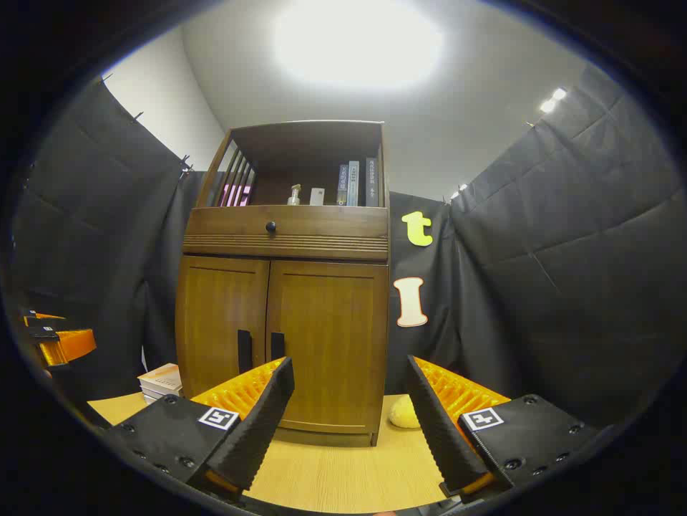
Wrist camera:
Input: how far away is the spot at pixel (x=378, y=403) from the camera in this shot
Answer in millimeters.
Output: 445 mm
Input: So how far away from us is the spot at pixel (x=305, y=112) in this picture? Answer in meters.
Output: 1.551 m
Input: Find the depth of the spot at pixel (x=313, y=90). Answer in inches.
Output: 51.7 in
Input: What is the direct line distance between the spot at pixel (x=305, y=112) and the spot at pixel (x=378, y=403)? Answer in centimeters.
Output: 212.5 cm
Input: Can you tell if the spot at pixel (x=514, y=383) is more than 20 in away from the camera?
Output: yes
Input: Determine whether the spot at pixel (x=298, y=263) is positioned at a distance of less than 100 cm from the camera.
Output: yes
